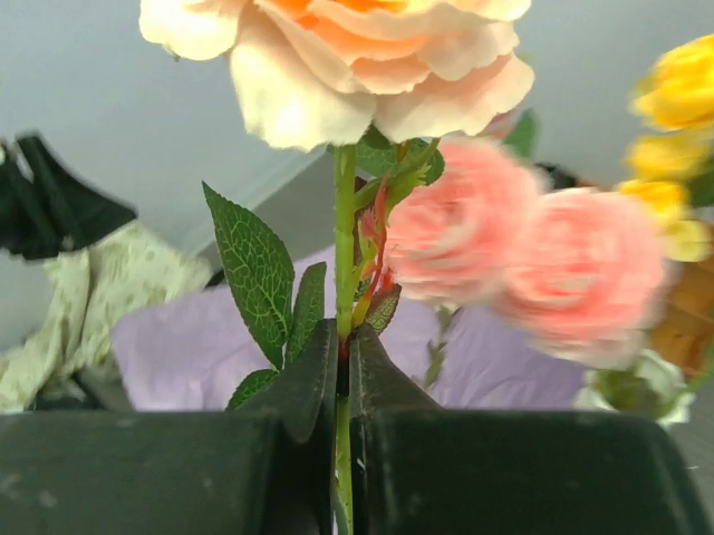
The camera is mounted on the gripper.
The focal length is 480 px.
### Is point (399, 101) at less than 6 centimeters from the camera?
No

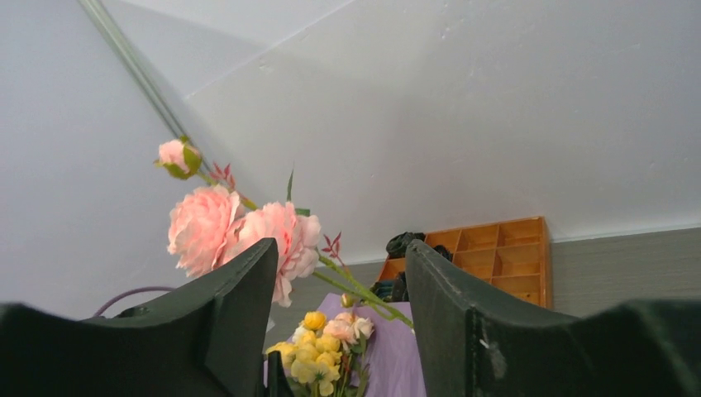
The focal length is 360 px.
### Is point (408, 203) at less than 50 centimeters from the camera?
No

